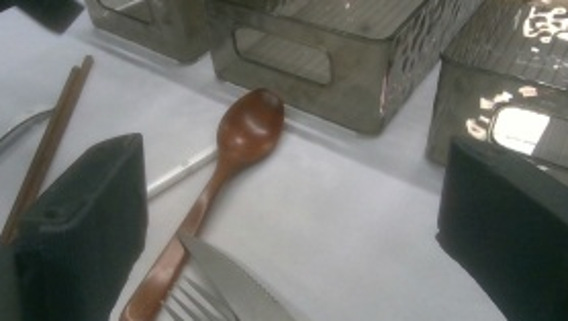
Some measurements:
Which one's nearer, the surface at column 37, row 230 or the surface at column 72, row 80?

The surface at column 37, row 230

